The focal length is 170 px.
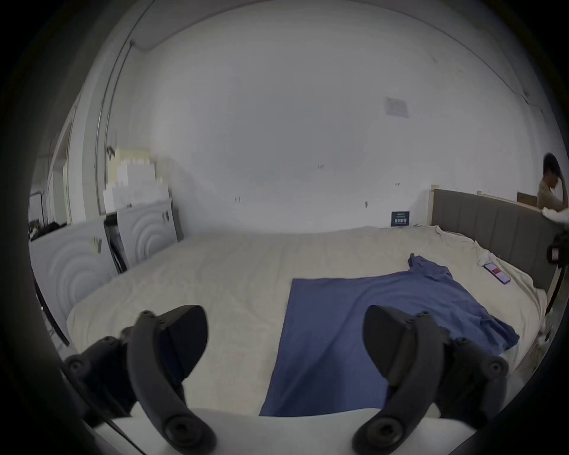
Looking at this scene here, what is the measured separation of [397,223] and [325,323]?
1.14 metres

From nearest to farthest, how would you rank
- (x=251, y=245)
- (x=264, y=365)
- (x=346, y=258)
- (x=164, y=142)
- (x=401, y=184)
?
(x=264, y=365) → (x=346, y=258) → (x=251, y=245) → (x=401, y=184) → (x=164, y=142)

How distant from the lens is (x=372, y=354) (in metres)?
0.07

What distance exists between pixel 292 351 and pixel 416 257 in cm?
63.1

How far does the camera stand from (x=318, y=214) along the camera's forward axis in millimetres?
1214

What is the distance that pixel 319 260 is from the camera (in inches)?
28.72

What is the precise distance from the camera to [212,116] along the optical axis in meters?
1.10

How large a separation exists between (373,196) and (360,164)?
256 millimetres

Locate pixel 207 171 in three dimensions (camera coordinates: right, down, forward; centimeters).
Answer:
(-63.4, -46.0, 123.5)

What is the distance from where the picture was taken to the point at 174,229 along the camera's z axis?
124.8 centimetres

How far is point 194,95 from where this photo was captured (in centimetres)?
105.4

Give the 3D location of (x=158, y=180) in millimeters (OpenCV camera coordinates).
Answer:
(-1051, -397, 1100)

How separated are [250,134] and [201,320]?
1.30 metres

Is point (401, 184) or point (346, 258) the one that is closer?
point (346, 258)

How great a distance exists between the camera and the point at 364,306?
41.2cm

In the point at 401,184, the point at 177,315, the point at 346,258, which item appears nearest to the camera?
the point at 177,315

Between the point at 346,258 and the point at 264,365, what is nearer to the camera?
the point at 264,365

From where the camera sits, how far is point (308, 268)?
665 millimetres

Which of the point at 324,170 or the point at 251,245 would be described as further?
the point at 324,170

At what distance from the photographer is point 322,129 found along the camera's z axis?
3.447 ft

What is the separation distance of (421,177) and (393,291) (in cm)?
113.3

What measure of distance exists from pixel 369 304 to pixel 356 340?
0.14 meters

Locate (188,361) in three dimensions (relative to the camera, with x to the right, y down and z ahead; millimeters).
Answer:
(-50, 69, 59)
